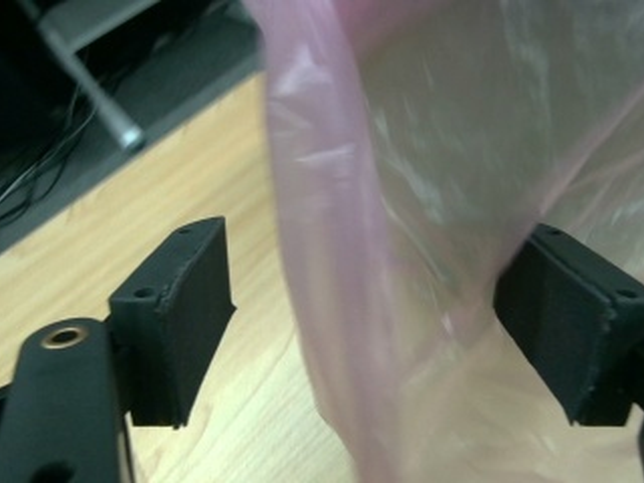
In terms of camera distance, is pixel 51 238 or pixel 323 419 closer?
pixel 323 419

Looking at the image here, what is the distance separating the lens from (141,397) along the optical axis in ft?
0.25

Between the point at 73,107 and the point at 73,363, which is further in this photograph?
the point at 73,107

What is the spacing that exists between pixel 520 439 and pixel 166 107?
5.751 feet

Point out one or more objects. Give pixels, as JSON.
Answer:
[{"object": "bag", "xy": [347, 262]}]

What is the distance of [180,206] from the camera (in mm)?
347

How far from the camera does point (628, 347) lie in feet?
0.21

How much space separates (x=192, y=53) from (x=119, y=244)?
1802mm

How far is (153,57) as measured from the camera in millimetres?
1958

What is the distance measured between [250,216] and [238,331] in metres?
0.09

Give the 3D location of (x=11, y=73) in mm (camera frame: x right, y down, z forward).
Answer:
(-938, -507, 1325)

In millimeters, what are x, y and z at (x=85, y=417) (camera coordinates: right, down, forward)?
(-29, 22, 54)

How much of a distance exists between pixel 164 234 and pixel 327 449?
0.661 ft

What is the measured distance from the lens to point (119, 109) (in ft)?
5.57

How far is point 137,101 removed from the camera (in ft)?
5.79

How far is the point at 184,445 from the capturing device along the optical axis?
0.23m

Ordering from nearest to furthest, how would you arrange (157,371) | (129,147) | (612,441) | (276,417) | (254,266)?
(157,371)
(612,441)
(276,417)
(254,266)
(129,147)

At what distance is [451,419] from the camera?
200mm
